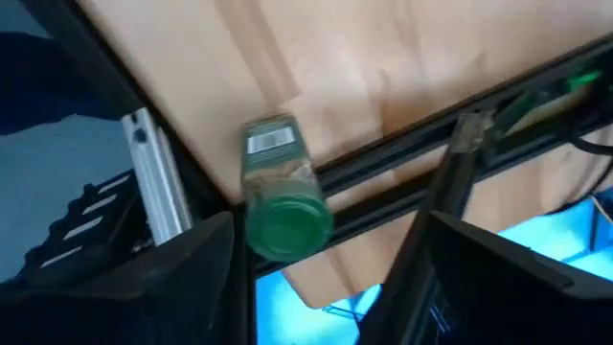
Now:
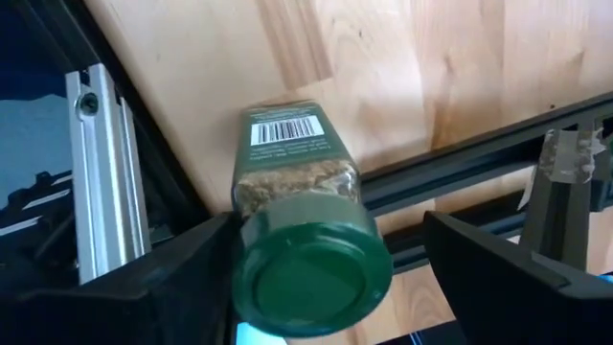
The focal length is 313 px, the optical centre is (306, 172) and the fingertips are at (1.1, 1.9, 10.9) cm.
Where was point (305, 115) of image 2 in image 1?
[282, 127]
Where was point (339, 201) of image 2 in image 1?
[300, 183]
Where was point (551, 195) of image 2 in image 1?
[449, 162]
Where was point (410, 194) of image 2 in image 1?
[371, 169]
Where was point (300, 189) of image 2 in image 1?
[279, 178]
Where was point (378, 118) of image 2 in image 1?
[339, 118]
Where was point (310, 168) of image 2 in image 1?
[284, 165]
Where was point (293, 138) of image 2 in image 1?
[275, 145]
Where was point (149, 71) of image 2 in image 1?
[175, 108]
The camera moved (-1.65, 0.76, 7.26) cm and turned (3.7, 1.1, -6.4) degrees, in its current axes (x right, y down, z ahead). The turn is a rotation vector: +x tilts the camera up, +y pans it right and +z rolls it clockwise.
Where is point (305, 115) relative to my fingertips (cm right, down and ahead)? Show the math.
In image 1: (282, 127)
Lens distortion: small
With the camera's turn undone = (282, 127) rotated by (-3.7, -1.1, 6.4) degrees = (280, 145)
Disparity in y = 145 - 115 = 30 px
Pixels from centre = 145 - 172 = -27 px
Depth = (focal length × move down - pixels from centre × move ahead) / disparity = (313 × 0.76 - (-27) × 7.26) / 30 = (237.88 - (-196.02)) / 30 = 433.9 / 30 = 14.5 cm
Right of the camera = (x - centre x) × depth / focal length = (305 - 306) × 14.5 / 313 = 0.0 cm
Down from the camera = (y - centre y) × depth / focal length = (115 - 172) × 14.5 / 313 = -2.6 cm
Offset = (right, down, depth) - fingertips = (0.0, -2.6, 14.5) - (1.1, 1.9, 10.9) = (-1.1, -4.5, 3.6) cm
Between the fingers? no
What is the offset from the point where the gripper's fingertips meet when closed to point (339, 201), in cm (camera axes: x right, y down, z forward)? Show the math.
In image 1: (300, 183)
Lens distortion: small
With the camera's turn undone = (300, 183) rotated by (-3.7, -1.1, 6.4) degrees = (292, 202)
Disparity in x = 292 - 339 = -47 px
Pixels from centre = 292 - 306 = -14 px
Depth = (focal length × move right - pixels from centre × move ahead) / disparity = (313 × (-1.65) - (-14) × 7.26) / (-47) = (-516.45 - (-101.64)) / (-47) = -414.81 / (-47) = 8.8 cm
Right of the camera = (x - centre x) × depth / focal length = (339 - 306) × 8.8 / 313 = 0.9 cm
Down from the camera = (y - centre y) × depth / focal length = (201 - 172) × 8.8 / 313 = 0.8 cm
Offset = (right, down, depth) - fingertips = (0.9, 0.8, 8.8) - (1.1, 1.9, 10.9) = (-0.2, -1.1, -2.1) cm
Between the fingers? maybe
